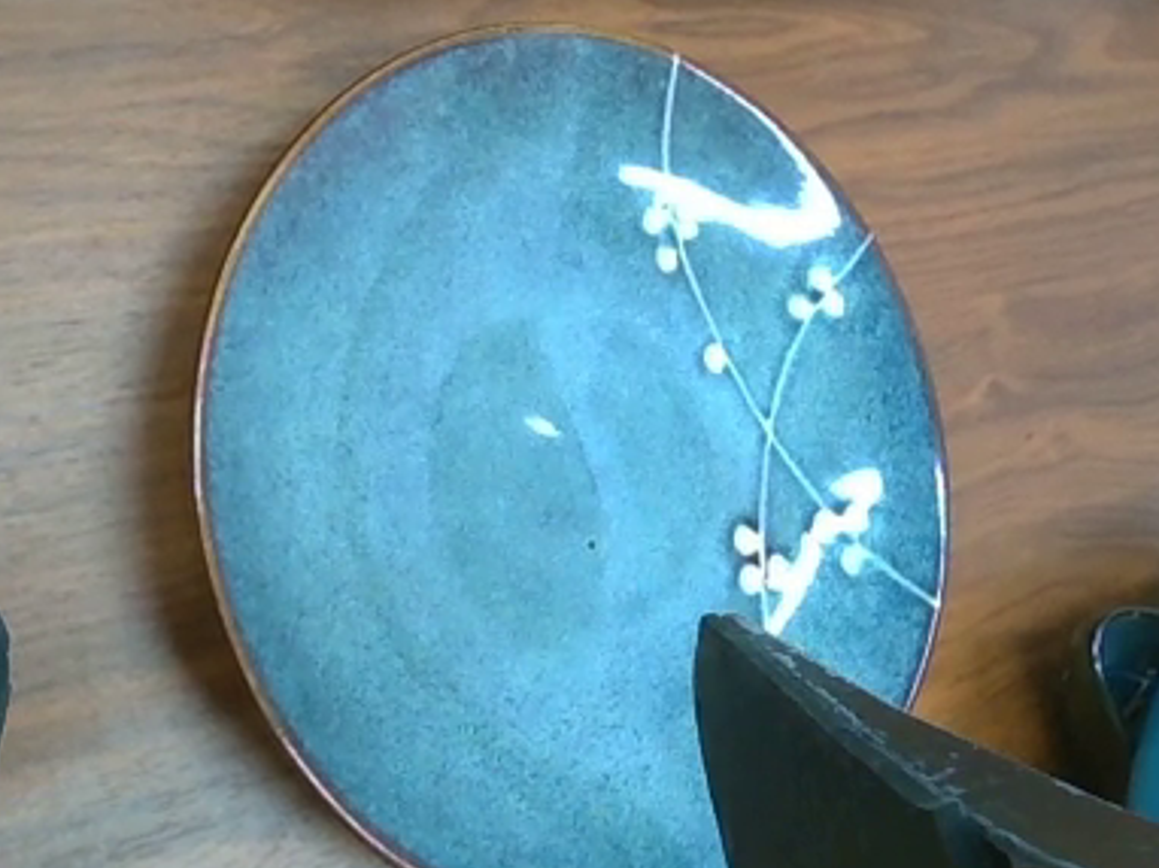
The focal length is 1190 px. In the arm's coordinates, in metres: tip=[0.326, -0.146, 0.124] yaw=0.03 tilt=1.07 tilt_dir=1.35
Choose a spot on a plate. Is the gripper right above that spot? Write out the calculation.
Plate: at (565, 374)
Where the gripper would land: (148, 641)
Gap right in the image ~ 0.098 m
Gap up in the image ~ 0.065 m
Image right, in the arm's axes = (cos(yaw), sin(yaw)) = (cos(0.03), sin(0.03)) = (1.000, 0.030)
Image up, in the arm's axes = (-sin(yaw), cos(yaw)) = (-0.030, 1.000)
Move = gap right * image right + gap up * image up = 0.098 * (1.000, 0.030) + 0.065 * (-0.030, 1.000) = (0.096, 0.068) m
Target = tip + move = (0.326, -0.146) + (0.096, 0.068) = (0.422, -0.078) m
Length of the move = sqrt(0.096**2 + 0.068**2) = 0.118 m
Lined up (within 0.02 m)? 0.118 >= 0.02, so no
